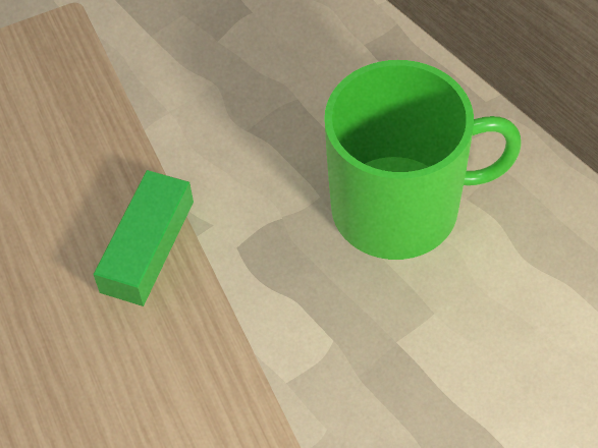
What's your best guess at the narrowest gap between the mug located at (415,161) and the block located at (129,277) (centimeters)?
9.4 cm
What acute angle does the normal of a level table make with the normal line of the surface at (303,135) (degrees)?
0 deg
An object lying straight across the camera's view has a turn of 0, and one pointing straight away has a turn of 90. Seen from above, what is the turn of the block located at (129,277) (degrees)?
70 deg
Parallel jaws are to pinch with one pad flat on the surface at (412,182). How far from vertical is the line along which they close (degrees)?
89 deg
